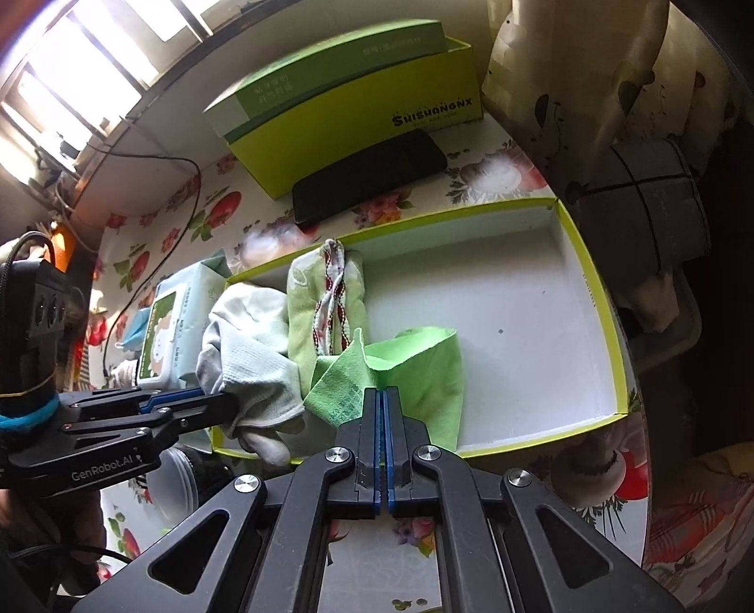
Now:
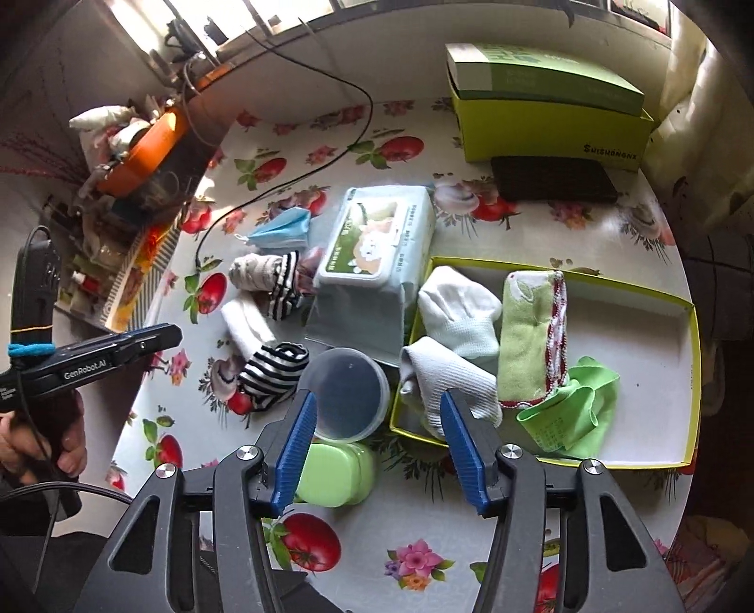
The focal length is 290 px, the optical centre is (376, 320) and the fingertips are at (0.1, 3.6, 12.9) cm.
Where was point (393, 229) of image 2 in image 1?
[171, 323]
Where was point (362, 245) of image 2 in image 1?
[154, 347]
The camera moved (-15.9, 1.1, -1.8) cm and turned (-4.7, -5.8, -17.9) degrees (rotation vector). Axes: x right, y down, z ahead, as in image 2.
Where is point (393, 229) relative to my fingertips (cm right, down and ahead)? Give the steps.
Same point in image 1: (171, 323)
Lens distortion: too large to triangulate
Depth ≈ 23.6 cm
Right of the camera ≈ 1.5 cm
Down from the camera ≈ -7.6 cm
Offset = (right, down, depth) − fingertips = (1.5, -7.6, 23.6) − (0.1, 3.6, 12.9) = (1.4, -11.2, 10.7) cm
Would closing now pinch that exact spot? no
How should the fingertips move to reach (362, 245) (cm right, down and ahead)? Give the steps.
Same point in image 1: (154, 347)
Lens distortion: too large to triangulate
Depth ≈ 23.6 cm
Right of the camera ≈ -1.2 cm
Down from the camera ≈ -6.3 cm
Offset = (right, down, depth) − fingertips = (-1.2, -6.3, 23.6) − (0.1, 3.6, 12.9) = (-1.3, -9.9, 10.7) cm
Would closing now pinch that exact spot? no
